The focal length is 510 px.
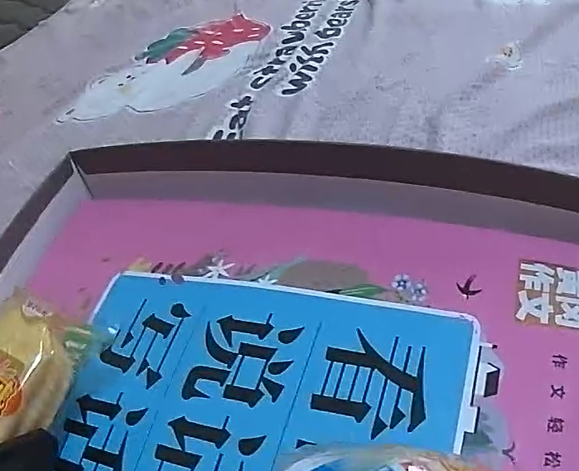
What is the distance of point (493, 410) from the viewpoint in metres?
0.150

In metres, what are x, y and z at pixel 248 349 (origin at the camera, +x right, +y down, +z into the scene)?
(-0.016, 0.042, 0.189)

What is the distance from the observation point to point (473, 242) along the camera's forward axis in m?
0.203

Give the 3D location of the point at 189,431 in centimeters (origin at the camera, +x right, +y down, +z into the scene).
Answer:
(-3.8, 6.7, 16.9)

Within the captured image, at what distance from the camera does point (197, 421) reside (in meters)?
0.172

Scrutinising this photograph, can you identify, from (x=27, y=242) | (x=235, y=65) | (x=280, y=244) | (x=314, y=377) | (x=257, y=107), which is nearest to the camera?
(x=314, y=377)

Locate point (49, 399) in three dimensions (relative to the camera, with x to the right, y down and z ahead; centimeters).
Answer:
(-9.1, 5.2, 16.7)

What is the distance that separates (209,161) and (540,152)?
0.168 metres

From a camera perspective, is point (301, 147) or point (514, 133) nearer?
point (301, 147)

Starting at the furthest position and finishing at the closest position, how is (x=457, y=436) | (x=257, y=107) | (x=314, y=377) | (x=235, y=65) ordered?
(x=235, y=65) > (x=257, y=107) > (x=314, y=377) > (x=457, y=436)

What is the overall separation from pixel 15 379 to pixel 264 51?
29.3 cm

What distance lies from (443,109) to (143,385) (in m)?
0.217

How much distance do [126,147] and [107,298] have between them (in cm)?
8.6

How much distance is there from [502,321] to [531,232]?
49 millimetres

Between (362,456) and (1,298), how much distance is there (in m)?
0.217

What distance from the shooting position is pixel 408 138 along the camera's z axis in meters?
0.269

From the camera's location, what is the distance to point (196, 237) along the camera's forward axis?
0.241 metres

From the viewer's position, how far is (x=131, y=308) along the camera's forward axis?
22.0 centimetres

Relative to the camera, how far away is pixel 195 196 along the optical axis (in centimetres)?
25.9

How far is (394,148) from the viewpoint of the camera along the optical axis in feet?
0.701

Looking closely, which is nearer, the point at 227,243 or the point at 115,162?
the point at 227,243

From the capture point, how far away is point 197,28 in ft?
1.460

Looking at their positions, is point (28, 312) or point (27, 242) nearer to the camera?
point (28, 312)
